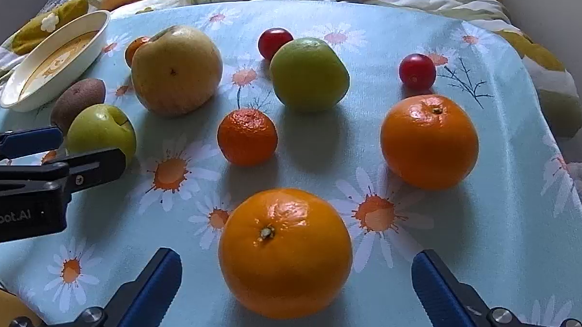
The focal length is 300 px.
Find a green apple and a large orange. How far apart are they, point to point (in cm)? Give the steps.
Green apple: pixel (102, 134), depth ≈ 16.0 cm
Large orange: pixel (284, 252), depth ≈ 10.5 cm
Difference in the image plane ≈ 13.1 cm
Depth difference = 16.0 - 10.5 = 5.5 cm
Straight-line distance = √(difference in the image plane² + depth difference²) = √(13.1² + 5.5²) = 14.2 cm
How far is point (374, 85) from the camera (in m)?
0.22
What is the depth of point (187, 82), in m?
0.19
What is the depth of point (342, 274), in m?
0.11
